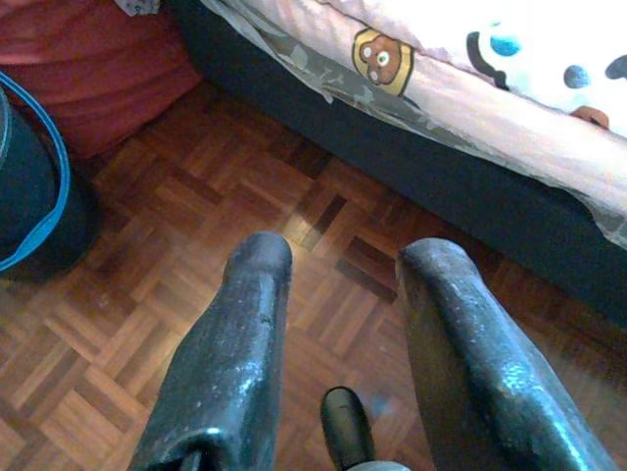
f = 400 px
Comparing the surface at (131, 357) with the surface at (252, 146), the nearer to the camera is the surface at (131, 357).
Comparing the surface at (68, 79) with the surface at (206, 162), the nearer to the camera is the surface at (68, 79).
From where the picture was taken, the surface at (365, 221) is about 766 millimetres away.
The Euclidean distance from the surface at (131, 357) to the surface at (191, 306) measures 134 millimetres.
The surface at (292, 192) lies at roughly 793 millimetres from the camera.
